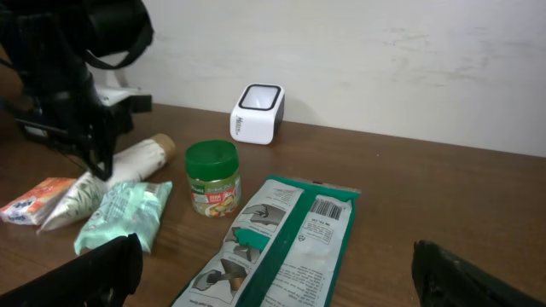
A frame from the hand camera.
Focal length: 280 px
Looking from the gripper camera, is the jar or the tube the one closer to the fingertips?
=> the jar
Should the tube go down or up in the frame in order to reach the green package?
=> down
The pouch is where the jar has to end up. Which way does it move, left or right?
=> left
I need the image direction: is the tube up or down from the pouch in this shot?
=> up
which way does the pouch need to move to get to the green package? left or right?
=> right
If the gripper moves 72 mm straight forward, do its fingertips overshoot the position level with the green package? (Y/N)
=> N
